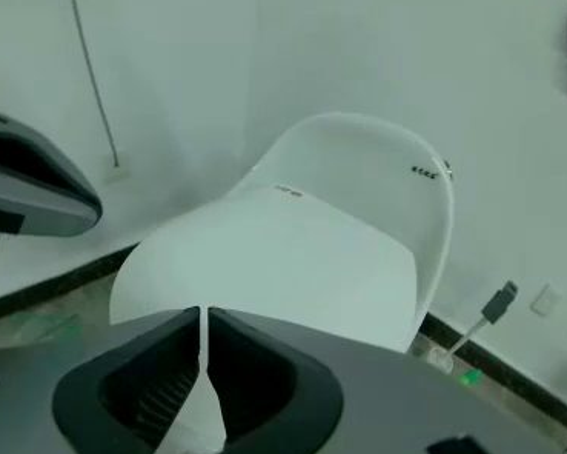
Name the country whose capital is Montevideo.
Uruguay
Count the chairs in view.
One
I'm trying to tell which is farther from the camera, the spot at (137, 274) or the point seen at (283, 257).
The point seen at (283, 257).
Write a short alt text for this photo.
A wrist-camera view past dark gripper jaws of a smooth white item in the corner of a pale-walled room.
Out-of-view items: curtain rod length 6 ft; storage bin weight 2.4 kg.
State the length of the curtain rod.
6 ft
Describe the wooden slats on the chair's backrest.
The chair's backrest has no wooden slats; it is a smooth, curved white shell.
